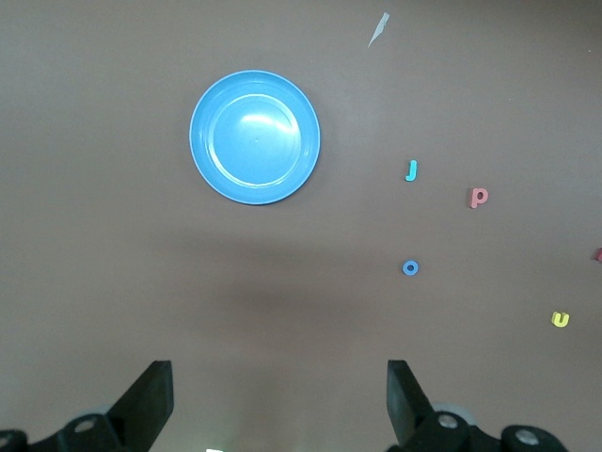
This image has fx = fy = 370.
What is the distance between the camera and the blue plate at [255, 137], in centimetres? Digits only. 56.8
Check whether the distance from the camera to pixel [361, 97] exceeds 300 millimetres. Yep.
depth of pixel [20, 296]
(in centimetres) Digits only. 62.0
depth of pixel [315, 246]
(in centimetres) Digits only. 60.2
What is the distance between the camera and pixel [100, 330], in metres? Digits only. 0.629
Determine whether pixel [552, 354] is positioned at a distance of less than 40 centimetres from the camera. Nope.
